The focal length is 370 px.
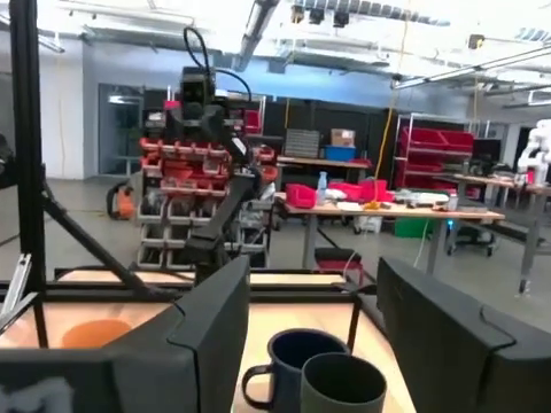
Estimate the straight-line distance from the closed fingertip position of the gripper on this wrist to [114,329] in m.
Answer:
0.418

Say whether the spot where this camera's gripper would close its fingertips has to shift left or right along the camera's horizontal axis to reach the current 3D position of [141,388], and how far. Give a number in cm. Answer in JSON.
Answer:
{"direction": "left", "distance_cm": 2.6}

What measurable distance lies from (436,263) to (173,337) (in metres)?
3.528

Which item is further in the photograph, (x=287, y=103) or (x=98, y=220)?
(x=287, y=103)

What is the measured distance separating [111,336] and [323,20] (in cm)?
483.6

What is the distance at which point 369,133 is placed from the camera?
16.968ft

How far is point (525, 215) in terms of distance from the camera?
11.343ft

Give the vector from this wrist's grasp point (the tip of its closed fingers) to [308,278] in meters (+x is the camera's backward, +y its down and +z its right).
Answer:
(-0.917, 0.179, 0.080)

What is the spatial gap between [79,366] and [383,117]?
18.275 ft

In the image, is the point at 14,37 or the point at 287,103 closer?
the point at 14,37

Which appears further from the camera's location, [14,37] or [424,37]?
[424,37]

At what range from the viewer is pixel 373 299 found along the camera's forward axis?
89.0 centimetres

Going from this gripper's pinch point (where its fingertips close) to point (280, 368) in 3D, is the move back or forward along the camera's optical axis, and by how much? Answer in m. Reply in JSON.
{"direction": "forward", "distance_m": 0.304}

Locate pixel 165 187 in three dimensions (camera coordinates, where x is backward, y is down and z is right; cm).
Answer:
(-238.5, -12.1, -70.4)

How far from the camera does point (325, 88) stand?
538.2 centimetres

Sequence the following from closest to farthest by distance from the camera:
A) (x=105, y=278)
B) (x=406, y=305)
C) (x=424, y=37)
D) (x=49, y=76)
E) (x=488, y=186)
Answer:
(x=406, y=305) → (x=105, y=278) → (x=488, y=186) → (x=424, y=37) → (x=49, y=76)

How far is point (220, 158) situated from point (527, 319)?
2.593 meters

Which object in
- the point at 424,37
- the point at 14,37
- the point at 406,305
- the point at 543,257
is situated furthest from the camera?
the point at 424,37

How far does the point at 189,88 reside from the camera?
2.173 ft

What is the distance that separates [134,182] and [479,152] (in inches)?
152.61

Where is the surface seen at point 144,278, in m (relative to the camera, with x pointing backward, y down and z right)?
(-0.947, 0.183, -0.336)

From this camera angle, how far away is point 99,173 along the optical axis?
567.0 cm

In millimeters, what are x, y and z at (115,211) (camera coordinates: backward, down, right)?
(-4462, 62, -1928)

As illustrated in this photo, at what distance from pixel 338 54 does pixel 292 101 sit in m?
0.937

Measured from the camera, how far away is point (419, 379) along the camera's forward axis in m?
0.081

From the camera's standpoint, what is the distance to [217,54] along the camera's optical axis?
5325mm

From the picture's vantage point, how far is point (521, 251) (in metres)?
4.633
